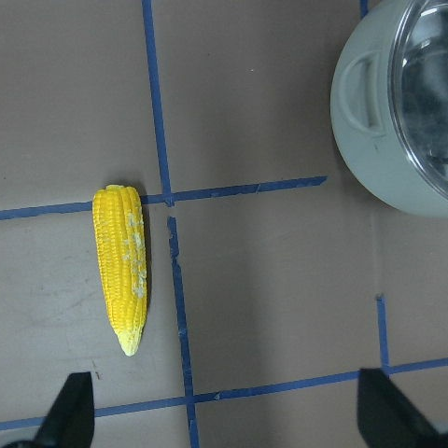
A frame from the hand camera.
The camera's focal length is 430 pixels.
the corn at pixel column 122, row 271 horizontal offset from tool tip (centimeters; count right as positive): -8.1
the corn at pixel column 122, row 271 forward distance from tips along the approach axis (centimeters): 29.2
